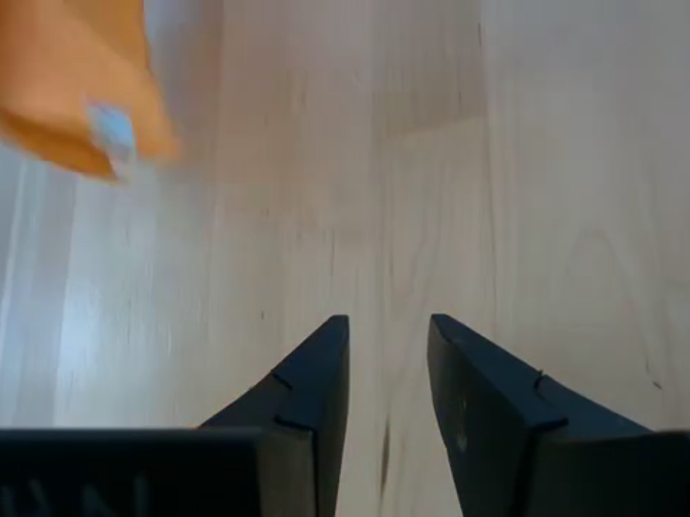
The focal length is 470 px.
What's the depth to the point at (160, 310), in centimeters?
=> Around 24.6 cm
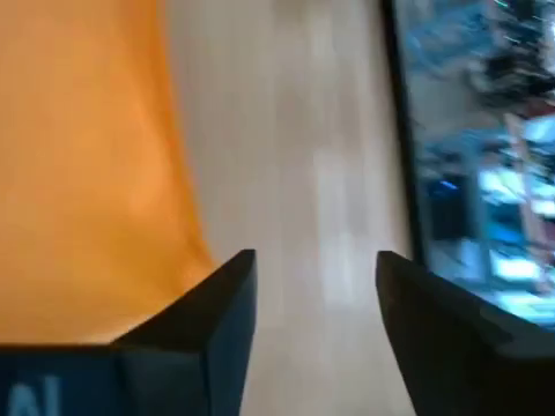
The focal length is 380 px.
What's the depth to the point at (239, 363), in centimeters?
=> Around 8.5 cm
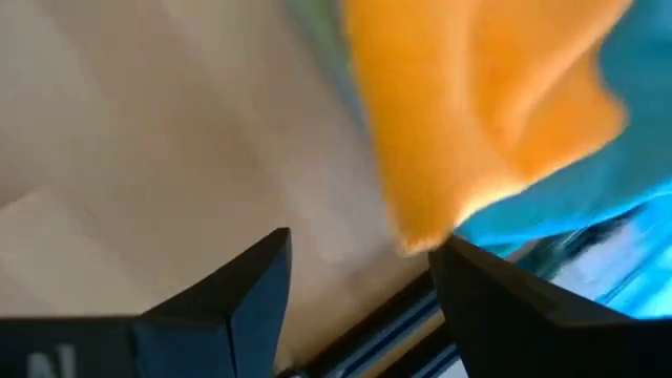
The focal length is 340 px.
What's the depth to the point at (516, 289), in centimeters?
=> Around 7.0 cm
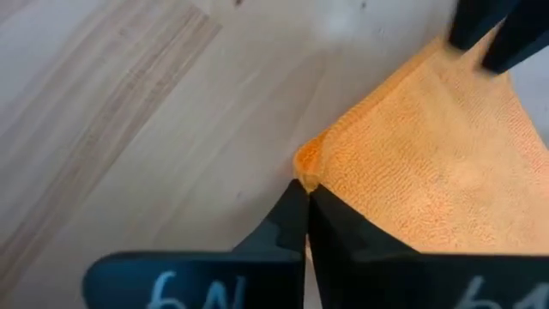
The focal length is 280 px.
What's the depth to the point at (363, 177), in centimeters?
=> Around 13.1 cm
